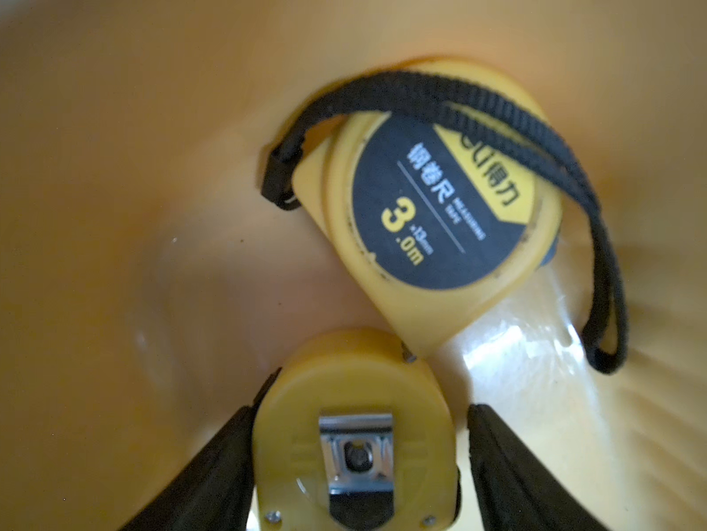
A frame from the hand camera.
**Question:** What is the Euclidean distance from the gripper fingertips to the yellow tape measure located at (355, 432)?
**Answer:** About 0.017 meters.

